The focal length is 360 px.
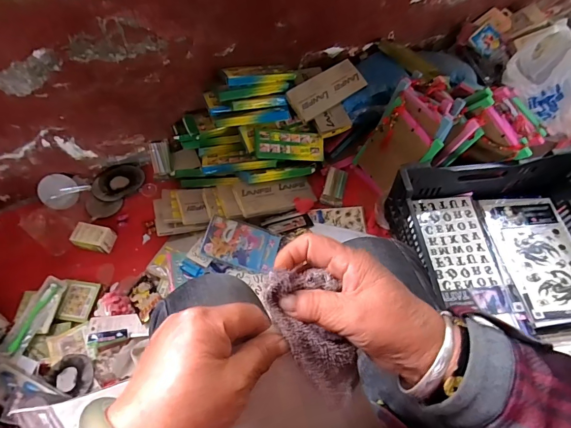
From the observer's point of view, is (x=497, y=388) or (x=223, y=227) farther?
(x=223, y=227)

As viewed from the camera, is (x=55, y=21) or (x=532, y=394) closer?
(x=532, y=394)

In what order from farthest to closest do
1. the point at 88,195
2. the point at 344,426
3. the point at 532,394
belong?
the point at 88,195
the point at 344,426
the point at 532,394

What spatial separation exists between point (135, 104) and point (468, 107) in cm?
77.4

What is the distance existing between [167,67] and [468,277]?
822mm

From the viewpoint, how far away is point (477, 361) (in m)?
0.23

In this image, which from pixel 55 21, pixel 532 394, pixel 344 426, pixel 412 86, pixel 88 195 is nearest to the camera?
pixel 532 394

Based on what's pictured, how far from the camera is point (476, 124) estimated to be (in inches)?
31.13

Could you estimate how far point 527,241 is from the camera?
82.4 centimetres

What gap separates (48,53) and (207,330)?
755 mm

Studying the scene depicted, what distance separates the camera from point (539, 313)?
0.74 m

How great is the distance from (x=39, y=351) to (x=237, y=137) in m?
0.67

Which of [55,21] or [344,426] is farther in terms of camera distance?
[55,21]

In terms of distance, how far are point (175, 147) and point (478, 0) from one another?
1.00 meters

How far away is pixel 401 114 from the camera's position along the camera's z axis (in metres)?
0.84

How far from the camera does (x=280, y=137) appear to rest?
90.4 cm

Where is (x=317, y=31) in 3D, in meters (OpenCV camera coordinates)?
(0.082, -0.469, 0.938)

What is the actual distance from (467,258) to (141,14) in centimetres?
85.2

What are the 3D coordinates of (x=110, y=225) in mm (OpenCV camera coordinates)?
(-450, 30, 935)

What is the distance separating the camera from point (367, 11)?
96.0 centimetres

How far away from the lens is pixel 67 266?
34.72 inches

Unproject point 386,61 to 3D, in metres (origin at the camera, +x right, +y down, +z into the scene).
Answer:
(0.284, -0.429, 1.023)

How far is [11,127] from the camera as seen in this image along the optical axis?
79.5 centimetres
